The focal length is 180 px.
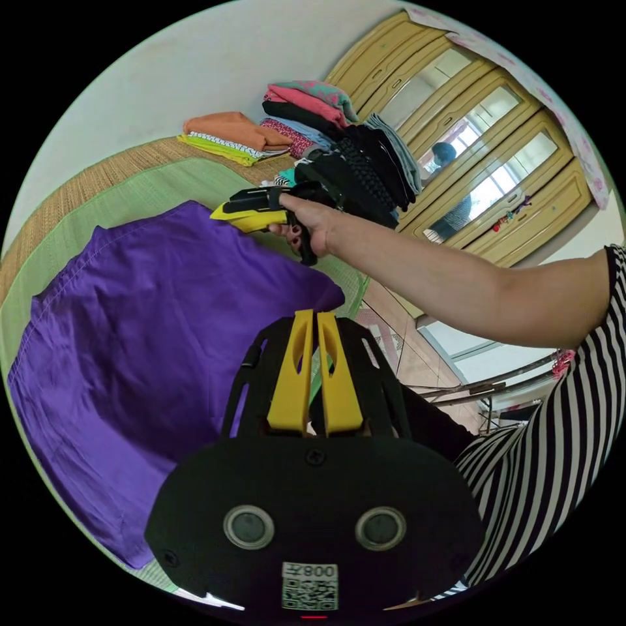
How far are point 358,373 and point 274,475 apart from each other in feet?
0.179

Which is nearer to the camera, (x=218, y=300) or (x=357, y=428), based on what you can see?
(x=357, y=428)

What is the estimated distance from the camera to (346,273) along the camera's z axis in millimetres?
387

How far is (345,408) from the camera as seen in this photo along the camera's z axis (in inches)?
2.60

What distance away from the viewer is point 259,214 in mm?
231

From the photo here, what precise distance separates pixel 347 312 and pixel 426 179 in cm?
114.5

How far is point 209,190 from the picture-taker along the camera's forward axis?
31.5cm

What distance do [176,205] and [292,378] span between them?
0.407m

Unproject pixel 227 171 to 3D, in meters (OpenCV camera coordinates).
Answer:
(-0.246, -0.411, 0.377)

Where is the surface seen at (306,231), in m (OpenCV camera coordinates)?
(-0.012, -0.120, 0.239)

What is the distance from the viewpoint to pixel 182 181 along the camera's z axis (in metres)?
0.284

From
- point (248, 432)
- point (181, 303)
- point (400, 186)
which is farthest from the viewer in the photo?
point (400, 186)

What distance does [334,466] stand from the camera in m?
0.044

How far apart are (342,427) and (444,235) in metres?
1.416

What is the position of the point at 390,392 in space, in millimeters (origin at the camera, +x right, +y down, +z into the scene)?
(33, 32, 73)

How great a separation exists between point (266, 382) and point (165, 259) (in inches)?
10.32

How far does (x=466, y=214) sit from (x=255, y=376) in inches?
56.44

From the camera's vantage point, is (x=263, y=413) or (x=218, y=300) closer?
(x=263, y=413)

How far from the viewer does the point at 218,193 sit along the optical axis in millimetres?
322

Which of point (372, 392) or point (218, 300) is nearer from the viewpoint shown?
point (372, 392)

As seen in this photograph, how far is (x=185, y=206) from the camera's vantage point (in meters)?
0.252

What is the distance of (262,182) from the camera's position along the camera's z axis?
41.1 centimetres

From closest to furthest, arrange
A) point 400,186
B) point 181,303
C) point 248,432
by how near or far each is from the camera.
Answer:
point 248,432 < point 181,303 < point 400,186
